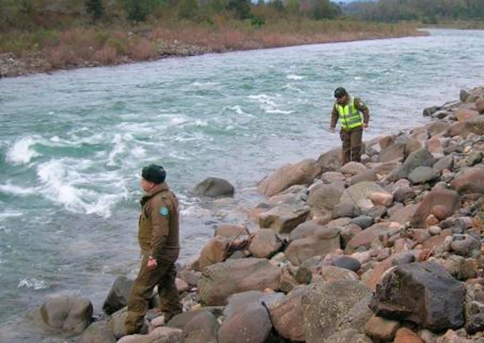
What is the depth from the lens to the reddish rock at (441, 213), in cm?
771.1
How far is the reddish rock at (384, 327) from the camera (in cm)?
507.8
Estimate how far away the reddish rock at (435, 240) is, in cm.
687.1
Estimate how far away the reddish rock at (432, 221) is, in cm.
767.6
